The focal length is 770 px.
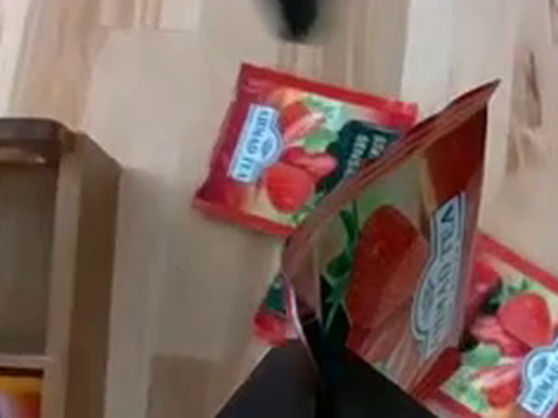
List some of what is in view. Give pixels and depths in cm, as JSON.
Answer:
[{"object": "wooden tray", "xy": [72, 268], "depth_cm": 26.6}, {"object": "red tea sachet", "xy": [403, 244], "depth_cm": 12.2}]

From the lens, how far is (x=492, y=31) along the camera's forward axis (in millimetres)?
320

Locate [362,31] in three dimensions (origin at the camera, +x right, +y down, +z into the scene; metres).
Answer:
(0.035, -0.073, 0.325)

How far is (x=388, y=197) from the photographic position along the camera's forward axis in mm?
116

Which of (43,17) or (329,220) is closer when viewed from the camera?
(329,220)

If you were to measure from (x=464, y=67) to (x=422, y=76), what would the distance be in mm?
18

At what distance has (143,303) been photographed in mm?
309

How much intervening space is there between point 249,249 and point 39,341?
3.60 inches

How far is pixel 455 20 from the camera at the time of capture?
1.057ft

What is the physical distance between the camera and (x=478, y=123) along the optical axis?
134mm

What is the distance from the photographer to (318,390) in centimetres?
8.7

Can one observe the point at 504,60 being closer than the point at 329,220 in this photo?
No

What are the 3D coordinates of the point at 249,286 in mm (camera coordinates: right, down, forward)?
(-12, 32, 307)

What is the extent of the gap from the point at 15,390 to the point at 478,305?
174 mm

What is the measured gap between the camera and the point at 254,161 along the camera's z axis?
0.312m

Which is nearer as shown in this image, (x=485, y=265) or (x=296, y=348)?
(x=296, y=348)

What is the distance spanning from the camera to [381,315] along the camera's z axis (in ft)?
0.396

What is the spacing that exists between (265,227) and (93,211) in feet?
0.223
